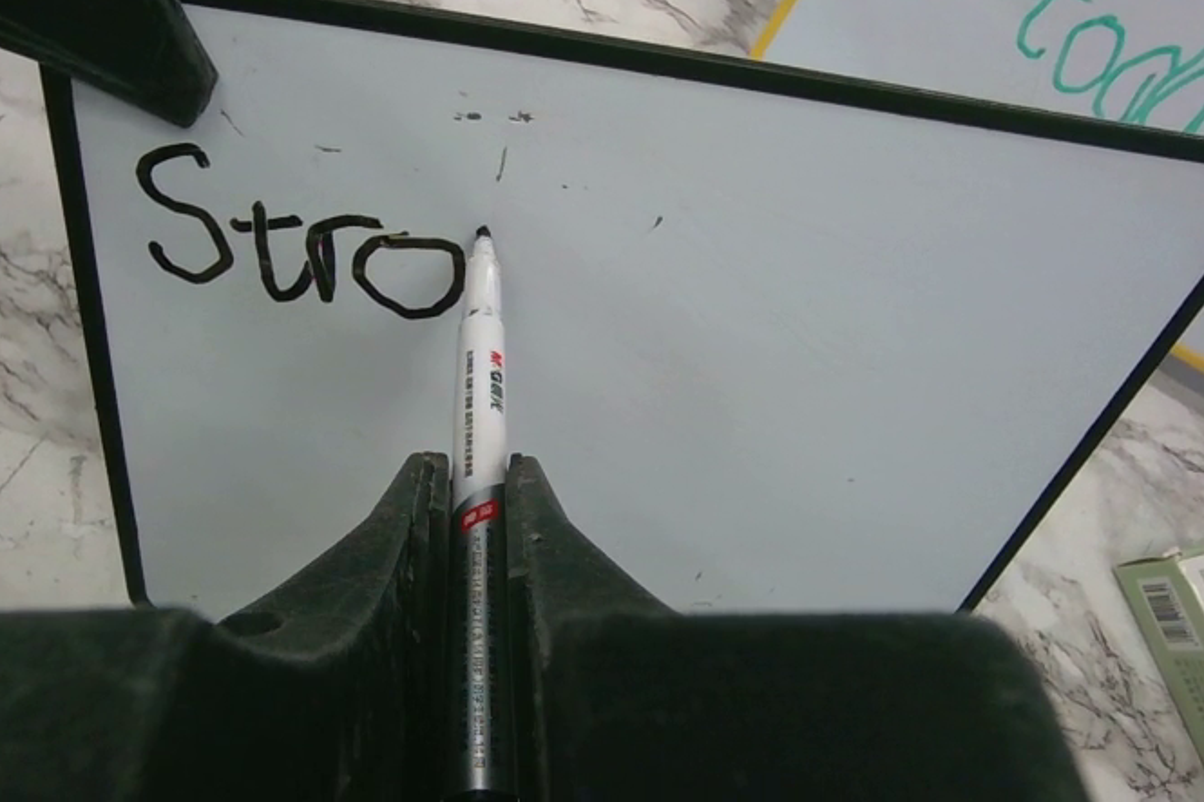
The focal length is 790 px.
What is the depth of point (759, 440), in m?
0.242
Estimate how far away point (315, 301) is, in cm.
20.5
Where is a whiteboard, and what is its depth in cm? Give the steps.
Pixel: (842, 295)
Edge pixels: (77, 276), (1099, 433)
Span in pixels = sqrt((1099 - 77)**2 + (433 - 276)**2) = 1034 px
True span ~ 30.2 cm
Depth = focal length * true span / span in pixels = 790 * 30.2 / 1034 = 23.1 cm
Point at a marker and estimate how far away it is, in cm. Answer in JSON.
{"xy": [480, 525], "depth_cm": 10.8}
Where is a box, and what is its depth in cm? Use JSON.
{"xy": [1201, 589], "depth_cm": 33.9}
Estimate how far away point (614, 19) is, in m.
0.419
